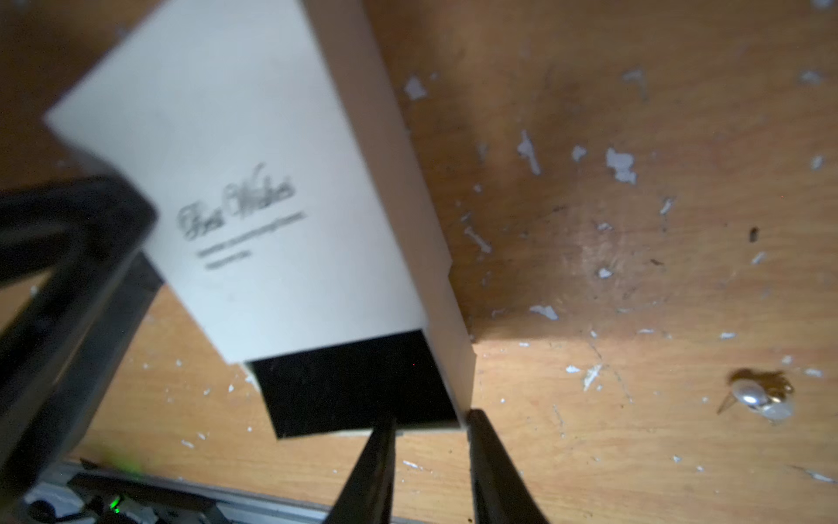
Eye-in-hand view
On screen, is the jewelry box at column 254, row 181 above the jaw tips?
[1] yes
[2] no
[1] yes
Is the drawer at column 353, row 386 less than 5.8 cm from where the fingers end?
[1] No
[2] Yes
[2] Yes
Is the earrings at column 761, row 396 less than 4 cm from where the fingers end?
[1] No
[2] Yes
[1] No
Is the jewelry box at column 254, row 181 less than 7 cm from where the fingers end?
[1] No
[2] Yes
[1] No
